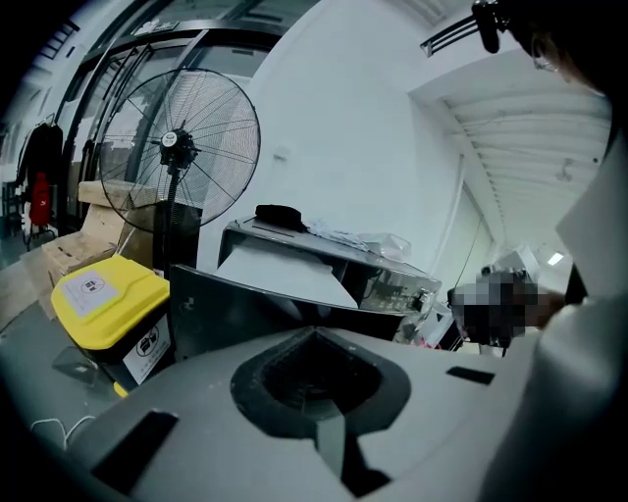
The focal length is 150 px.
Q: What's the spatial distance between pixel (x=323, y=212) and pixel (x=297, y=275)? I need it in inches. Digits only.
A: 33.8
Q: How far does the camera sit from pixel (x=257, y=166)? I need it in inches. Digits only.
A: 31.7
Q: distance from camera to pixel (x=326, y=156)? I need it in inches. Digits only.
A: 35.2
Q: Pixel (x=297, y=275) — depth? I need it in inches. Digits only.
A: 8.1
Q: From pixel (x=197, y=170), how far is pixel (x=266, y=156)? I need it in inches. Digits only.
A: 16.1
Q: How far apart, point to point, are pixel (x=340, y=231) and pixel (x=326, y=156)? I need it in inches. Digits only.
A: 26.6
